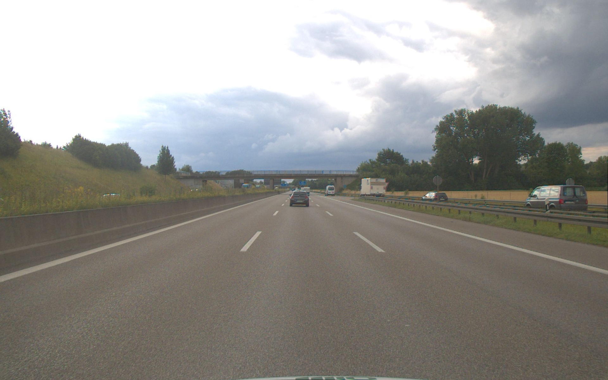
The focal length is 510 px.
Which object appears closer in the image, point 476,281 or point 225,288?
point 225,288

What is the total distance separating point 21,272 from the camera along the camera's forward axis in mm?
9462

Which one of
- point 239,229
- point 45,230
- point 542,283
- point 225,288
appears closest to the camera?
point 225,288

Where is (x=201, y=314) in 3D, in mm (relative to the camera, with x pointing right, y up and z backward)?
(-1352, -1527, -6433)

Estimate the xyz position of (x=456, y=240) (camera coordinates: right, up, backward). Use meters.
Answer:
(4.70, -1.62, -16.32)

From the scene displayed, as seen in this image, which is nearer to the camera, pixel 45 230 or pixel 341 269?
pixel 341 269

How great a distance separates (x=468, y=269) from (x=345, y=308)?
14.6 ft

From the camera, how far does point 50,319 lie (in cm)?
605

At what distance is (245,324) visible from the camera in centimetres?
601

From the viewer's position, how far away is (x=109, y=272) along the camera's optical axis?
31.1 feet

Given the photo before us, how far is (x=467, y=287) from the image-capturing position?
26.9 feet

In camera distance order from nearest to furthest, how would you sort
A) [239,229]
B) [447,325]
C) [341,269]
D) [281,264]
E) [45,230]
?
[447,325]
[341,269]
[281,264]
[45,230]
[239,229]

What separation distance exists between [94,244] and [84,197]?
4849mm

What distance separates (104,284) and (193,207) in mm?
19847

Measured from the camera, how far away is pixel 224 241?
1539cm

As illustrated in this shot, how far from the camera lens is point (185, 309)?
6.62 m

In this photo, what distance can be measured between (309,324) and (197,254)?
22.5 feet

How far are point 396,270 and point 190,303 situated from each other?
4.46 metres

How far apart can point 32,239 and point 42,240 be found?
0.37m

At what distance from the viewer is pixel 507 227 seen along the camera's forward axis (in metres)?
22.1

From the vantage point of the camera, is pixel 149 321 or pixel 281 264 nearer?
pixel 149 321

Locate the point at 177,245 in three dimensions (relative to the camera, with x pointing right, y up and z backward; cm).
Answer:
(-366, -155, -1420)

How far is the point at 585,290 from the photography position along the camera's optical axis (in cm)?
805
